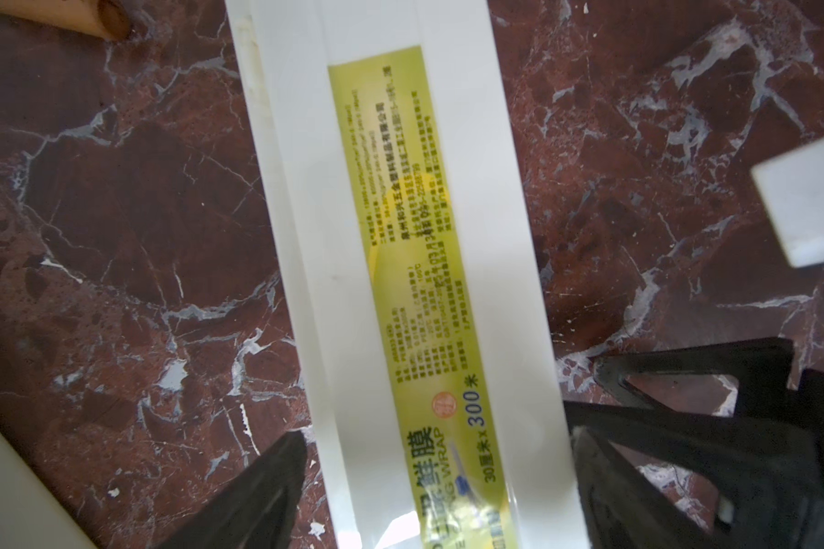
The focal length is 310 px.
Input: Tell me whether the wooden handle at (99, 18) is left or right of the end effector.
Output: left
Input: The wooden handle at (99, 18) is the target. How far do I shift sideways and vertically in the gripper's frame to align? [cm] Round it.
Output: left: 18, up: 13
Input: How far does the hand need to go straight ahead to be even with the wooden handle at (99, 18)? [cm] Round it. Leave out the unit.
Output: 15
